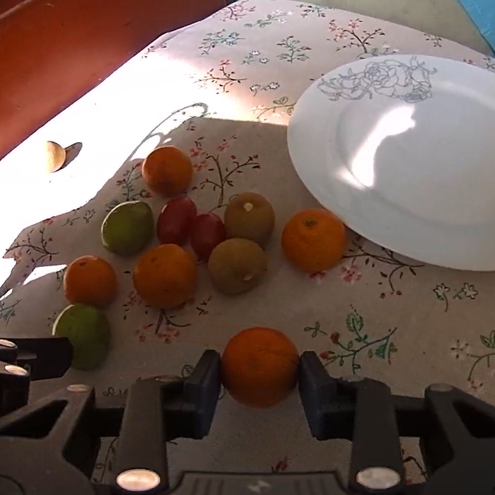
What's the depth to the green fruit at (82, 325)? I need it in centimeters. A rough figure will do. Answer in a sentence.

The depth of the green fruit at (82, 325) is 18 cm.

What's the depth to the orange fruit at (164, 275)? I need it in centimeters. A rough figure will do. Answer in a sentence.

The depth of the orange fruit at (164, 275) is 19 cm.

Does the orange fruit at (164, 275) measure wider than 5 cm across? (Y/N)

N

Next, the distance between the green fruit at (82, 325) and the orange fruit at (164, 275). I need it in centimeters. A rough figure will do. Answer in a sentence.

The segment joining the green fruit at (82, 325) and the orange fruit at (164, 275) has a length of 5 cm.

